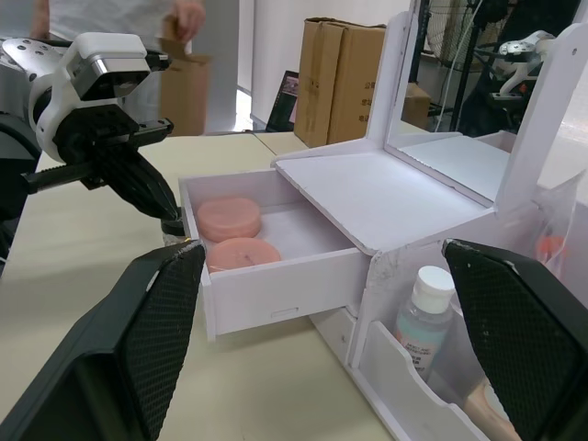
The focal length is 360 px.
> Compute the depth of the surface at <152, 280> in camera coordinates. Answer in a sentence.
Looking through the camera, the surface at <152, 280> is about 0.069 m away.
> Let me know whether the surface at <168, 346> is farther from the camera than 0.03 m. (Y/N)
Y
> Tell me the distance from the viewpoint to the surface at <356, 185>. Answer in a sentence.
The range from the camera to the surface at <356, 185> is 0.307 m.
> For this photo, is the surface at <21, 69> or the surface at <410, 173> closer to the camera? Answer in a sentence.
In this photo, of the surface at <21, 69> and the surface at <410, 173>, the one closer to the camera is the surface at <21, 69>.
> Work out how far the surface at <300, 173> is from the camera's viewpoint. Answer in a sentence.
In this image, the depth of the surface at <300, 173> is roughly 0.322 m.
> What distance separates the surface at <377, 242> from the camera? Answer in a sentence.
Measured from the camera, the surface at <377, 242> is 0.232 m away.
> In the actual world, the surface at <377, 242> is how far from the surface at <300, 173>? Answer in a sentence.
A string stretched from the surface at <377, 242> to the surface at <300, 173> would measure 0.116 m.
